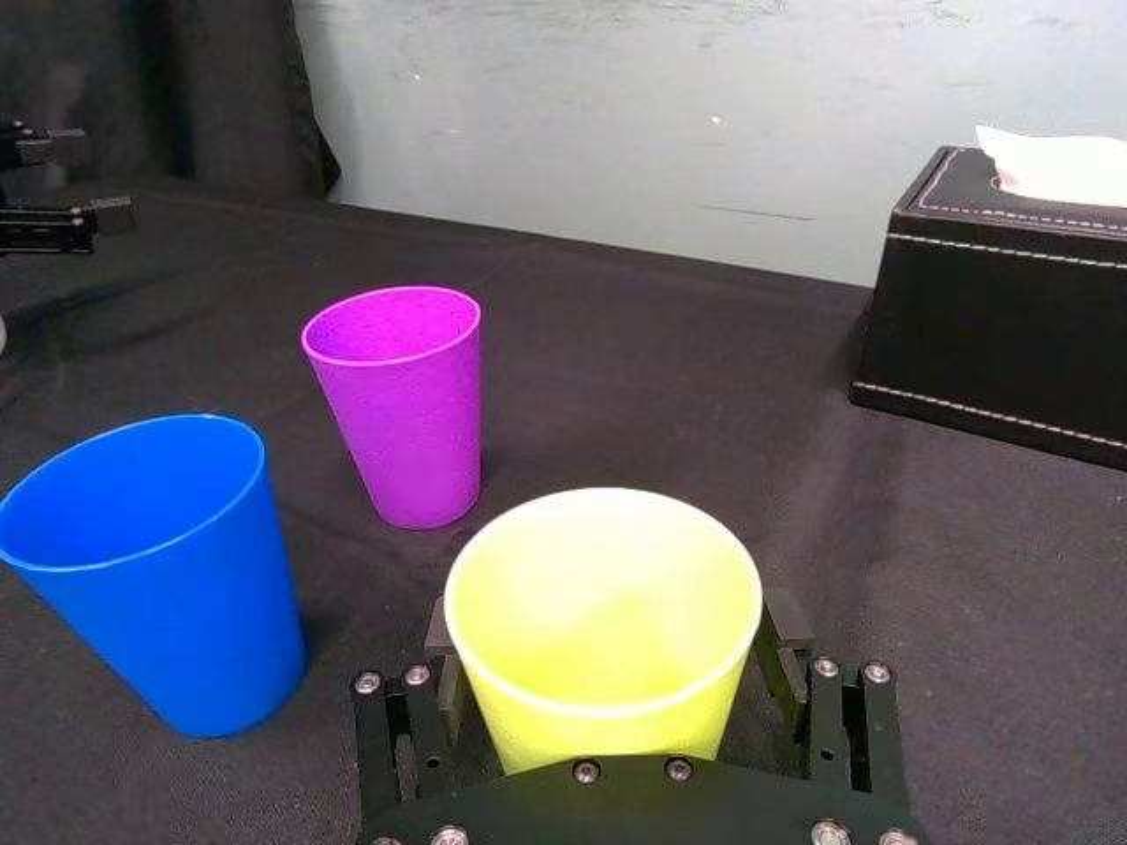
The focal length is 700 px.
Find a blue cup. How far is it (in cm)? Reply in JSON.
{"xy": [143, 532], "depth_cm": 21.1}
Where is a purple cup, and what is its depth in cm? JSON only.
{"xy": [358, 347], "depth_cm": 27.5}
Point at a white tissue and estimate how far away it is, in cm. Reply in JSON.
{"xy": [1078, 168], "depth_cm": 28.9}
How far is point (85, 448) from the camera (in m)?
0.192
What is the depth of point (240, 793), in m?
0.191
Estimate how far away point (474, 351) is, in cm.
24.7
